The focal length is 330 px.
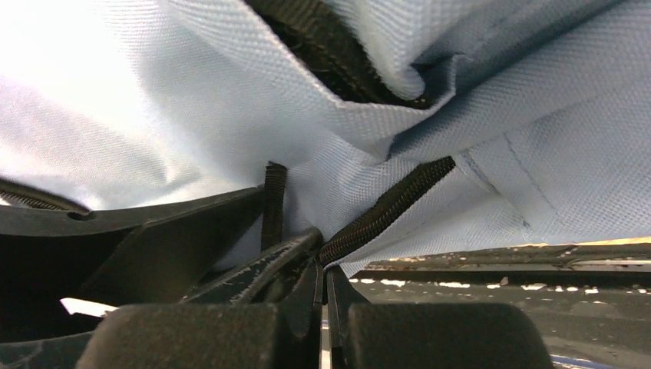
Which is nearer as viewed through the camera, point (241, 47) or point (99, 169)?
point (241, 47)

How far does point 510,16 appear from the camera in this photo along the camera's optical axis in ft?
0.243

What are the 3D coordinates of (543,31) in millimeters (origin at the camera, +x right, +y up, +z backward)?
(49, 36, -76)

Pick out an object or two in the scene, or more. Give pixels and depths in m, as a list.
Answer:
- zipper track [387, 201]: 0.118 m

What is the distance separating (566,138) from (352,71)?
0.199 feet

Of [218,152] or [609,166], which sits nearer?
[609,166]

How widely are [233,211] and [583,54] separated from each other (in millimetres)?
137

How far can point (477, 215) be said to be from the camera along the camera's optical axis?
11.8 centimetres

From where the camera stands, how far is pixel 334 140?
12.3cm

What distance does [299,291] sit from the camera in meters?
0.103

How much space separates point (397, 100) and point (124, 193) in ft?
0.568

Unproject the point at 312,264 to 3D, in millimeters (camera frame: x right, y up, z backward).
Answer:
(-8, -31, -137)

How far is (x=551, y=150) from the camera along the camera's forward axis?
9.3 cm

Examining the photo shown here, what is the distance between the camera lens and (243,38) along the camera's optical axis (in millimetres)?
85

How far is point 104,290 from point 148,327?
115 millimetres

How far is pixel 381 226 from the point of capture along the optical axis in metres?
0.122

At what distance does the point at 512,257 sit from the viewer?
0.186 metres

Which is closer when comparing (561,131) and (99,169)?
(561,131)
